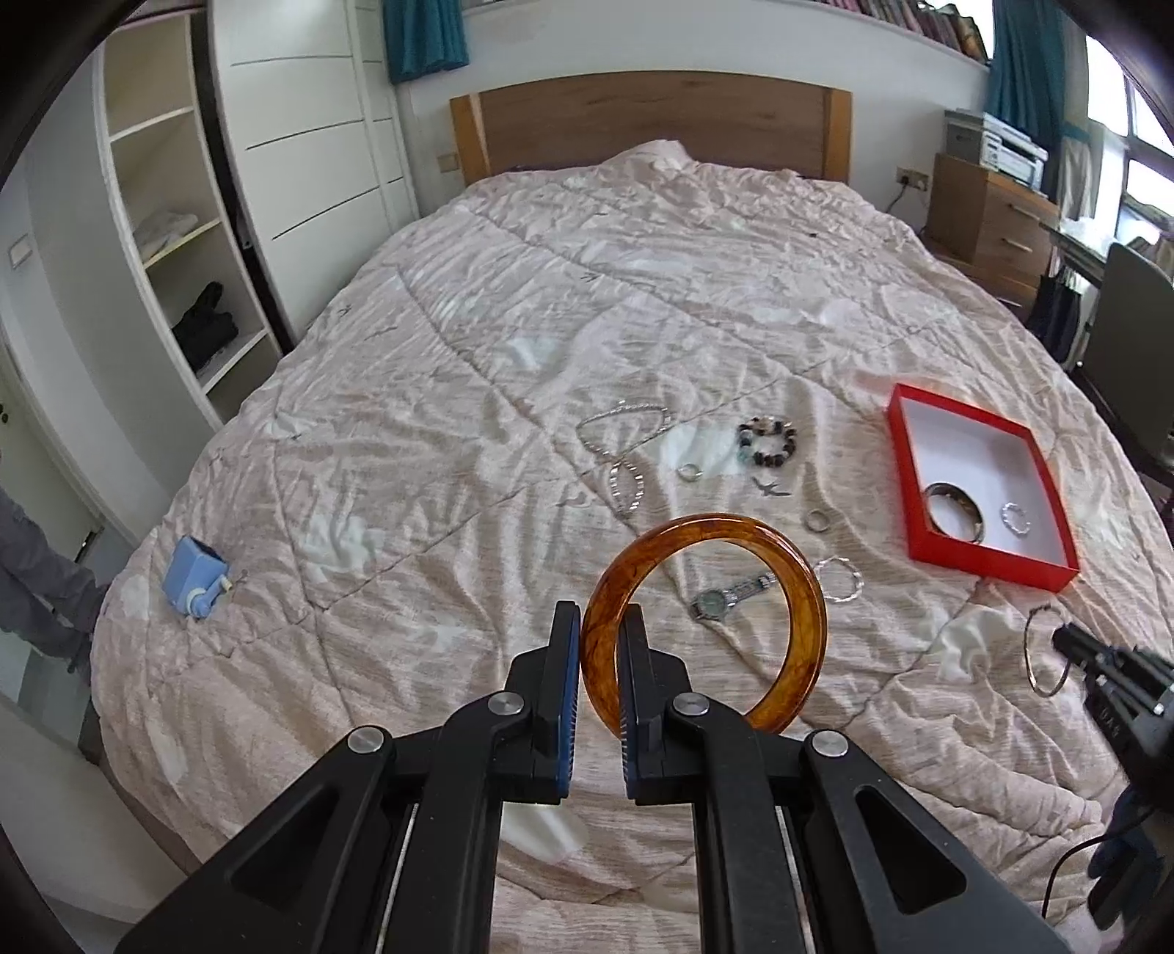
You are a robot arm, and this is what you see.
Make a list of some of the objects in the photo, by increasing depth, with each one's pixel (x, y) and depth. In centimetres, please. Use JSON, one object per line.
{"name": "silver wrist watch", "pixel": [715, 605], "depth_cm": 30.6}
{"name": "silver ring", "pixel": [958, 496], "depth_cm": 33.1}
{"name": "silver ring", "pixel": [816, 520], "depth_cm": 33.6}
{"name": "silver necklace", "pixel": [618, 460], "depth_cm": 39.9}
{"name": "black beaded bracelet", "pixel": [758, 425], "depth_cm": 41.0}

